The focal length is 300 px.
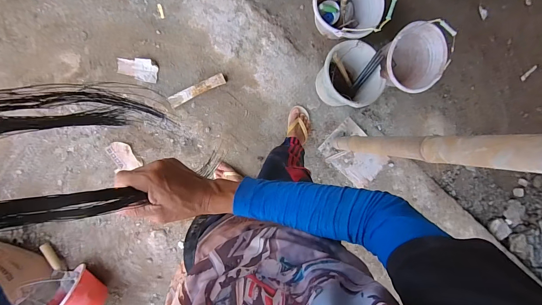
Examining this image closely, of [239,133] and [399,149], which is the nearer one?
[399,149]

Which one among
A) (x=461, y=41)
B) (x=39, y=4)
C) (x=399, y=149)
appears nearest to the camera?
(x=399, y=149)

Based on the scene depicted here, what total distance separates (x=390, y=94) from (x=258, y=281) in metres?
1.317

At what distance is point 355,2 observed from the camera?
1.309 meters

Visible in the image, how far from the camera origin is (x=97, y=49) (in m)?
1.246

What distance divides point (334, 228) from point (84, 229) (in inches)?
51.79

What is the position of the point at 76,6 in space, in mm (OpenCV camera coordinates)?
(-802, -600, 1236)

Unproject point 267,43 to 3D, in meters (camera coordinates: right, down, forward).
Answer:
(-0.015, -0.473, 1.311)

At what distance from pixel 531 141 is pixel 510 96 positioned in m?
1.424

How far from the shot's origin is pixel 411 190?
144.3cm

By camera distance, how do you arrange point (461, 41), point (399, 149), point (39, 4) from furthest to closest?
1. point (461, 41)
2. point (39, 4)
3. point (399, 149)

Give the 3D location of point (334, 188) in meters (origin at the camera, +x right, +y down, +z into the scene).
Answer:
(0.084, 0.048, 0.391)

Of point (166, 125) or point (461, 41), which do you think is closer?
point (166, 125)

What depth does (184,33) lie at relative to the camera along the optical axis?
128.5cm

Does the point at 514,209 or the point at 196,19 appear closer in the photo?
the point at 196,19

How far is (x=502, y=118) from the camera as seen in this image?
61.42 inches

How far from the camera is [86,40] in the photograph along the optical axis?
123.7 centimetres

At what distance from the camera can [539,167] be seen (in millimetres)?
434

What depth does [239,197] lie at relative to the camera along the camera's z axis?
40.6 cm

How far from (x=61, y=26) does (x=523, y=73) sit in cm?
220.9

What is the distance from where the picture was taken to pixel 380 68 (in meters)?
1.258

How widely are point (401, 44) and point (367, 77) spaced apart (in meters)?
0.290

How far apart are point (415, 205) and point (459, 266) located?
4.385 ft
